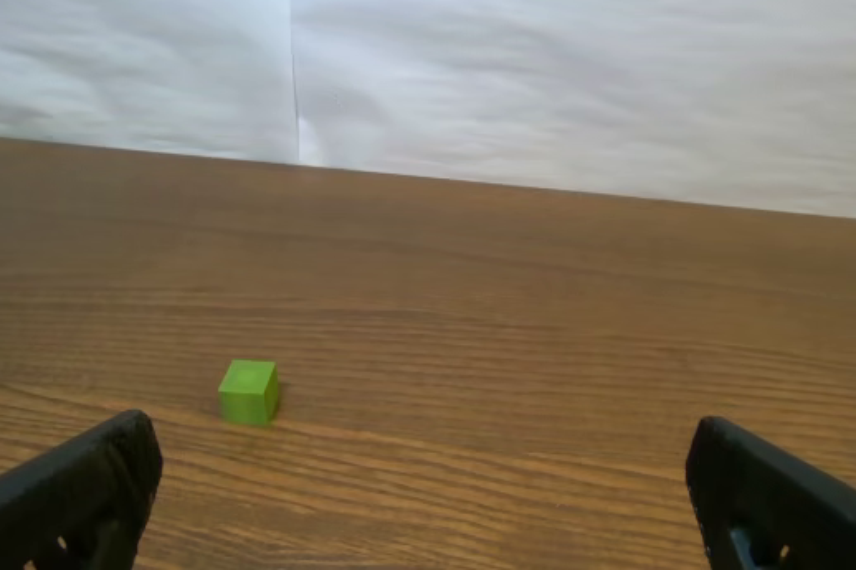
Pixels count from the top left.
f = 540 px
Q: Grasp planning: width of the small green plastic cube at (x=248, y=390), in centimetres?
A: About 3.2 centimetres
